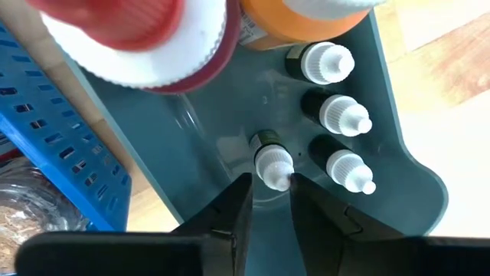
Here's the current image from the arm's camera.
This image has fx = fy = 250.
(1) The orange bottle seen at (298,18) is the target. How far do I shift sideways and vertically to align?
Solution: Right: 0.1cm; up: 6.2cm.
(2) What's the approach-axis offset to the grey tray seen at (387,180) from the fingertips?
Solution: 1.6cm.
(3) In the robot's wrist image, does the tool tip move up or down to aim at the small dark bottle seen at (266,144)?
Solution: Up.
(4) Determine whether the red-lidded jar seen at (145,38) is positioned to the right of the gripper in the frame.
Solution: No.
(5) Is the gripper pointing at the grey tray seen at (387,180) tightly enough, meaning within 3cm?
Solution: No.
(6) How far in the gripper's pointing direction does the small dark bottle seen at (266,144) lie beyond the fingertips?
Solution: 2.2cm.
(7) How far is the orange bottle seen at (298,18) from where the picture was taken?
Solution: 5.3cm.
